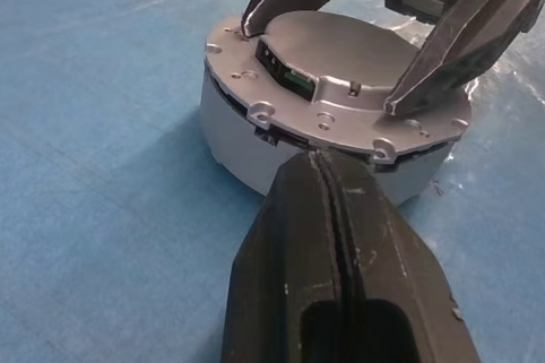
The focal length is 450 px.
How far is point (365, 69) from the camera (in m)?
0.14
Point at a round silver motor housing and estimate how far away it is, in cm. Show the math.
Location: (302, 86)
Opposite edges: (202, 96), (469, 116)
Size in pixels = √((469 - 202)² + (116 - 96)²) = 268 px
True size ≈ 8.7 cm
Distance from the camera = focal length × true size / size in pixels = 450 × 8.7 / 268 = 14.6 cm
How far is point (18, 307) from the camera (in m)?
0.11
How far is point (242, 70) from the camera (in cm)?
14.2
